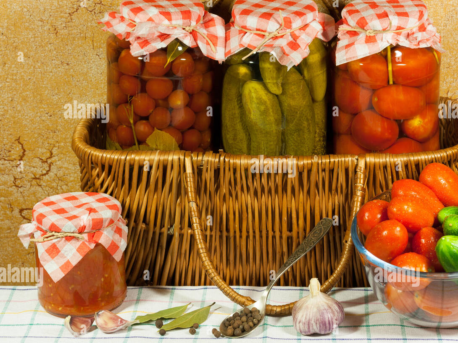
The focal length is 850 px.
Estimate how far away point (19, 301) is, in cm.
90.1
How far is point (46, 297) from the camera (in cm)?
86.5
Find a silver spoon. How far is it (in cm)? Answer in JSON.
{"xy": [288, 263], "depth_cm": 87.8}
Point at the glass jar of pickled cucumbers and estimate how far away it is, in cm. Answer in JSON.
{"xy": [275, 103], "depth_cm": 90.4}
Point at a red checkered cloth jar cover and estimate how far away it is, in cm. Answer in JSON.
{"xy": [167, 23], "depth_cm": 88.2}
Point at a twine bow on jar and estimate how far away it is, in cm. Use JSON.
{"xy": [269, 34], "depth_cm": 88.1}
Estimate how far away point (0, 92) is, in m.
1.05
